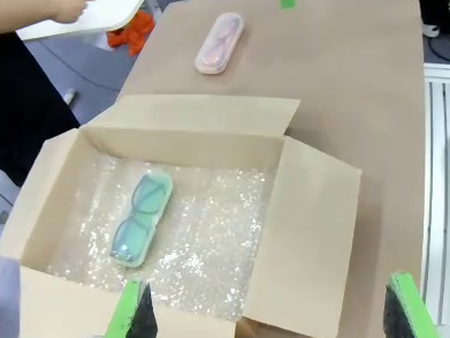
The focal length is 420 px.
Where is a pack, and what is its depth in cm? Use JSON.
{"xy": [143, 219], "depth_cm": 61.7}
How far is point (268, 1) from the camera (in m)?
0.900
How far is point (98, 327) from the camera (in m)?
0.482
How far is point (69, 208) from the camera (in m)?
0.645
